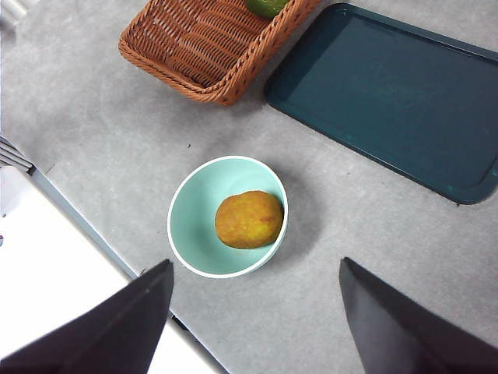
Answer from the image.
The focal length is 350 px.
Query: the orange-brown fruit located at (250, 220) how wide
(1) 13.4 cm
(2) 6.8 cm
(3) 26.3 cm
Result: 2
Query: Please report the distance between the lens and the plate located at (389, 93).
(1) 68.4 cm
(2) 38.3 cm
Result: 2
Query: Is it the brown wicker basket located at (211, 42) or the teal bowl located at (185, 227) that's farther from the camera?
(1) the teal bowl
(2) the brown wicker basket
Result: 2
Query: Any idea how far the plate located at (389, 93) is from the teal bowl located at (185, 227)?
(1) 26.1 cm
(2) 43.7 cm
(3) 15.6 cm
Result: 1
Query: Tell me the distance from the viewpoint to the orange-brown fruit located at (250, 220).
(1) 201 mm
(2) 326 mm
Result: 2
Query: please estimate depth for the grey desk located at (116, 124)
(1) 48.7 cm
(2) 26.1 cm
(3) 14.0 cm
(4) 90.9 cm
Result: 1
